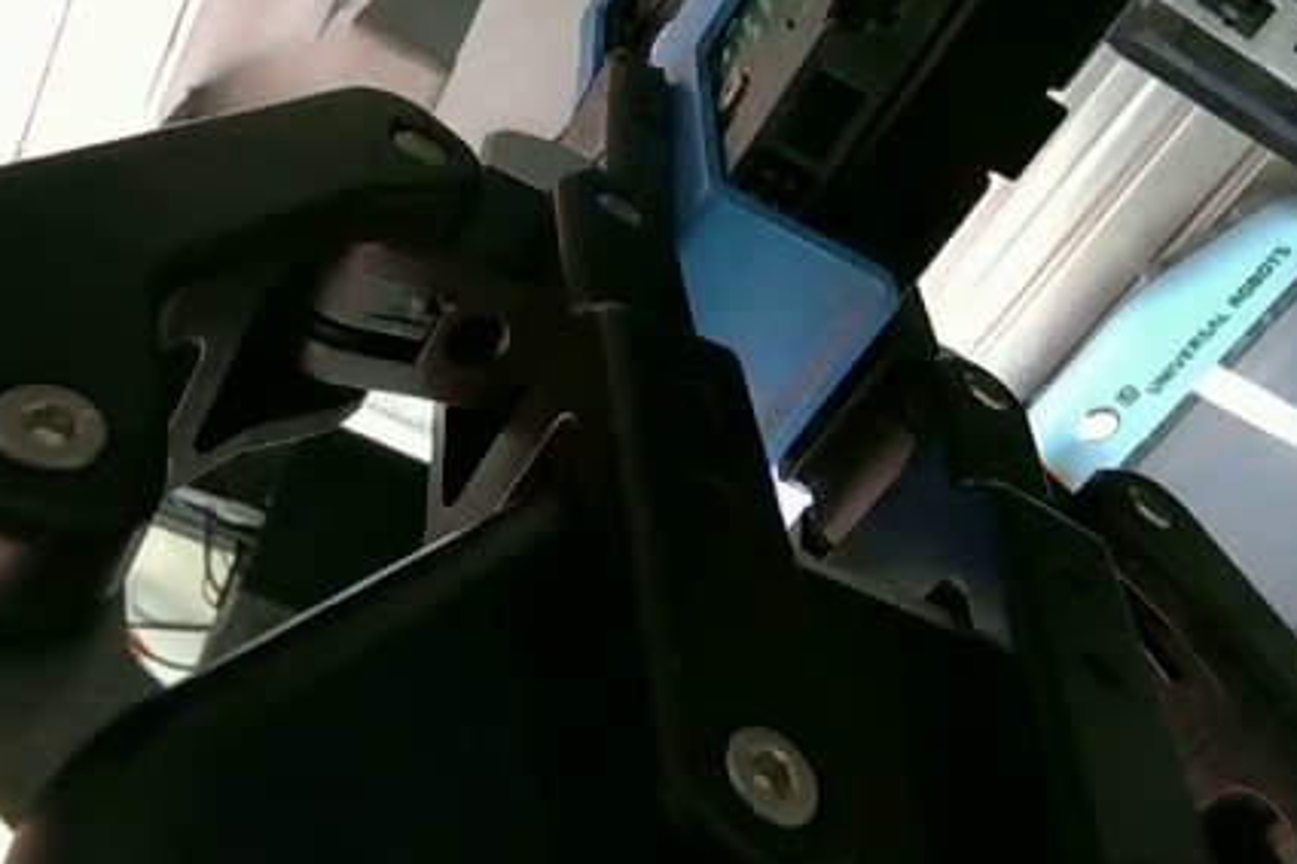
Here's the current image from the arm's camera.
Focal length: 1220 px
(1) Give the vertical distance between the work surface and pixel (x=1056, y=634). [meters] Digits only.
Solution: 0.376
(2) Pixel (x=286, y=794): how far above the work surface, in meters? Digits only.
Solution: 0.403
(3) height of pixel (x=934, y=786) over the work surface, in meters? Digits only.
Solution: 0.389
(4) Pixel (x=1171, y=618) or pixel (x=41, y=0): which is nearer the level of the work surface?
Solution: pixel (x=41, y=0)
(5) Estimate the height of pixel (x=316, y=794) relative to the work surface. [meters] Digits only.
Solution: 0.403
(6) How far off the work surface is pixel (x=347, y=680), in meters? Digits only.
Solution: 0.395
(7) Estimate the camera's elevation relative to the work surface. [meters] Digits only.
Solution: 0.444
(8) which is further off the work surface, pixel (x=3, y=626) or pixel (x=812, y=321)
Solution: pixel (x=3, y=626)
